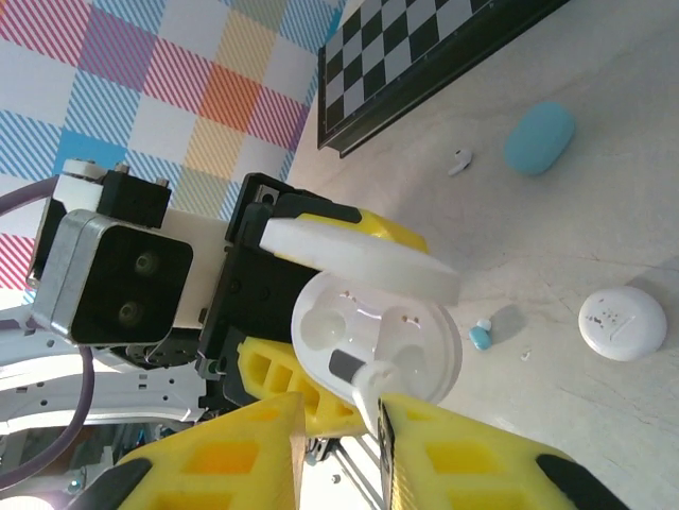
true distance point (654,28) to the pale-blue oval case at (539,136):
0.103 m
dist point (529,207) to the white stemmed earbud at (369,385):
0.293 m
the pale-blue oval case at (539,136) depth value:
0.336 m
